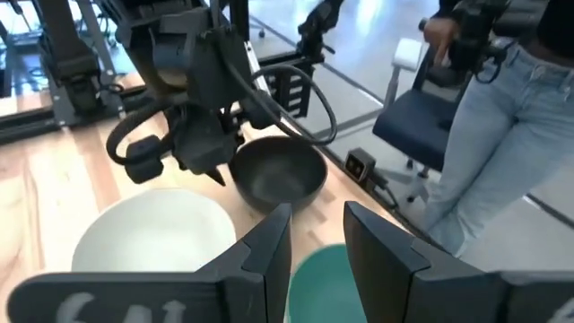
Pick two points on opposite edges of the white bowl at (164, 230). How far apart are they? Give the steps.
Real span ≈ 14.6 cm
Opposite edges: (87, 230), (234, 230)
Span in the image = 234 - 87 = 147 px
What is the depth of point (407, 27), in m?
3.848
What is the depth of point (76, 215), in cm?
45.1
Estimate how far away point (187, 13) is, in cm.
22.1
